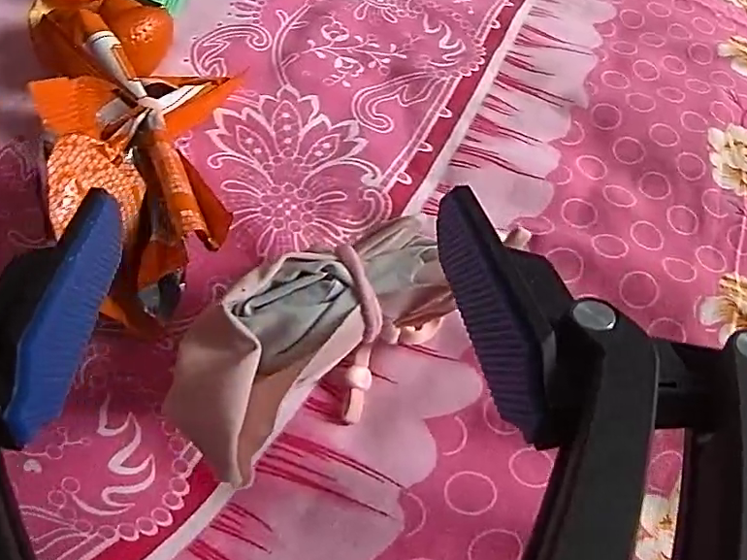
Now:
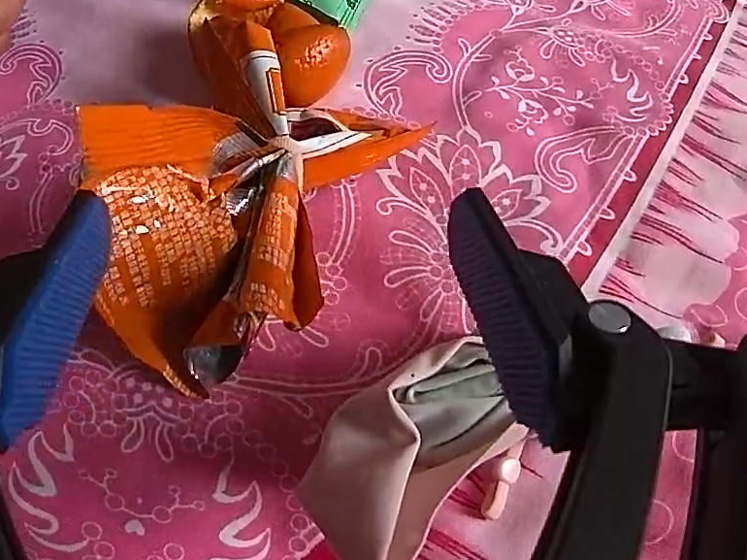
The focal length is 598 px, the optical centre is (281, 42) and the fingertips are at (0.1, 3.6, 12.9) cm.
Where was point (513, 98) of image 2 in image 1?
[329, 57]
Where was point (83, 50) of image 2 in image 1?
out of view
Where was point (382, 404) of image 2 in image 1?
[222, 319]
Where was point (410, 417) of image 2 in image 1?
[250, 329]
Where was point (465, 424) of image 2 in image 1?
[299, 331]
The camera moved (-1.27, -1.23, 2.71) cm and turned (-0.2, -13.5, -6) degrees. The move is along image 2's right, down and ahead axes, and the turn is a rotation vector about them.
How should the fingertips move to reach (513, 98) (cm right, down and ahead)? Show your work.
Same point in image 1: (329, 57)
Lens distortion: too large to triangulate
Estimated depth ≈ 24.3 cm
Right of the camera ≈ 10.0 cm
Down from the camera ≈ 2.4 cm
From the fingertips = (right, down, depth) − fingertips = (10.0, 2.4, 24.3) − (0.1, 3.6, 12.9) = (9.9, -1.2, 11.4) cm
Between the fingers? no
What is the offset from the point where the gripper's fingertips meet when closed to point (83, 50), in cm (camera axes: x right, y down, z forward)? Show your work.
Same point in image 1: out of view, so can't triangulate
Estimated depth ≈ 28.5 cm
Right of the camera ≈ -9.8 cm
Down from the camera ≈ 0.4 cm
From the fingertips = (right, down, depth) − fingertips = (-9.8, 0.4, 28.5) − (0.1, 3.6, 12.9) = (-9.9, -3.2, 15.6) cm
Between the fingers? no
